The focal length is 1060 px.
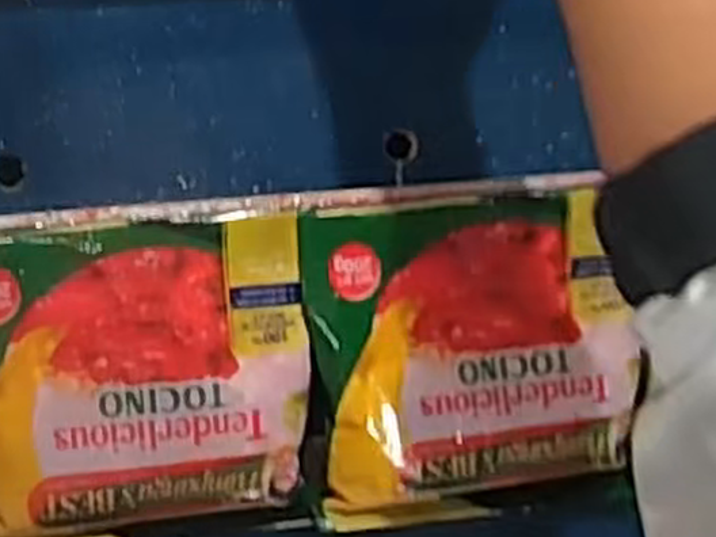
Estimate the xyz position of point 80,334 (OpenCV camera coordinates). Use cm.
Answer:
(-10.5, 2.6, 39.4)

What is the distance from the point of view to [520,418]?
0.465 m

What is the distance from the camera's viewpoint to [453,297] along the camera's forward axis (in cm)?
45.4

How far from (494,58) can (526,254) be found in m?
0.087

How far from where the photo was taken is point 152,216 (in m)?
0.408

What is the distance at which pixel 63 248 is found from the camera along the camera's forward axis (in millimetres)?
388

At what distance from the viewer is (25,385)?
1.265 ft

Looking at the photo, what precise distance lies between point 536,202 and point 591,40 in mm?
115

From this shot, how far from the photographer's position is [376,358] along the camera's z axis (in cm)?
43.6

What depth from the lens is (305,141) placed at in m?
0.451

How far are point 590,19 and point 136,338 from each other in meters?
0.192

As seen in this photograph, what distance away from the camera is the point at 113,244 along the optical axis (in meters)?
0.398

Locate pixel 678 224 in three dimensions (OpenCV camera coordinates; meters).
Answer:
(0.084, -0.013, 0.327)

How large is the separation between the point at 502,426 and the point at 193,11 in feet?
0.686

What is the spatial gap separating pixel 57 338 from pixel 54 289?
0.74 inches

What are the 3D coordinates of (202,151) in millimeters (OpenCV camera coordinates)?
(-64, -48, 433)

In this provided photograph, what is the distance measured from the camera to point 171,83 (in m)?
0.424
